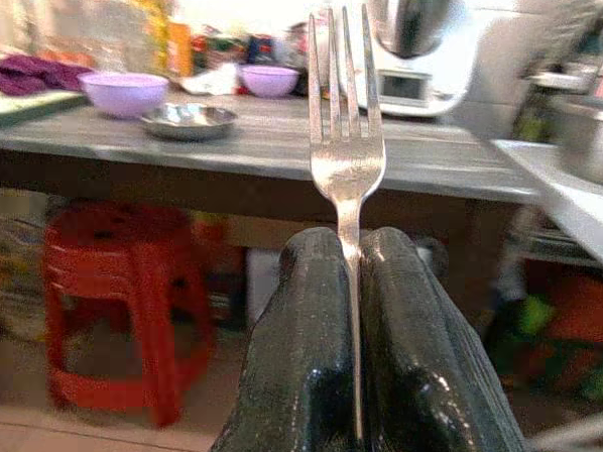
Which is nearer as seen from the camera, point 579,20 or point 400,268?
point 400,268

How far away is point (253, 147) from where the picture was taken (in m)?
0.605

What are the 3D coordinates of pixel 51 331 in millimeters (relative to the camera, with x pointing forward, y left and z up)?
(916, 564, -238)

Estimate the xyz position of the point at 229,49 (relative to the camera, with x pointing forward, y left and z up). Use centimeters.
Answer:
(104.0, 18.5, 45.5)

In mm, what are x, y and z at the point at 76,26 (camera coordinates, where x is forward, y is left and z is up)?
(1149, 643, 569)

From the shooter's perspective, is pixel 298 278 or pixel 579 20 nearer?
pixel 298 278

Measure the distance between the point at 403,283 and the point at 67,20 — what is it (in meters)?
1.404

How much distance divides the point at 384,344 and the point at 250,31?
1.225 m

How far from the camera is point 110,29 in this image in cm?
114.2

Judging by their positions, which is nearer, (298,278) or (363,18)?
(298,278)

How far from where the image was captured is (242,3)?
1.132m

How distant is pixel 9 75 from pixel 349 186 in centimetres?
85.5

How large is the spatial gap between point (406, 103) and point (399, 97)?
0.021 meters

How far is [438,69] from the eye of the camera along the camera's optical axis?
2.927 ft

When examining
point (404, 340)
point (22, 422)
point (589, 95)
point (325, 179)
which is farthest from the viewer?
point (22, 422)

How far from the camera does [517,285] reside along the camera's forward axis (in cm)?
89.4

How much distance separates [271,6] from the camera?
1.130m

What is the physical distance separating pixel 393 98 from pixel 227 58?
1.496 feet

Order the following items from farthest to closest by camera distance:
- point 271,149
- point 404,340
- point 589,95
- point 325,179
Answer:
point 589,95, point 271,149, point 325,179, point 404,340

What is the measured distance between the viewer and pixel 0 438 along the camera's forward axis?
3.054 ft

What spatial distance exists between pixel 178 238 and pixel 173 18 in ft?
2.202

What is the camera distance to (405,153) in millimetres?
638

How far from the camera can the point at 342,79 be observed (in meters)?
0.129
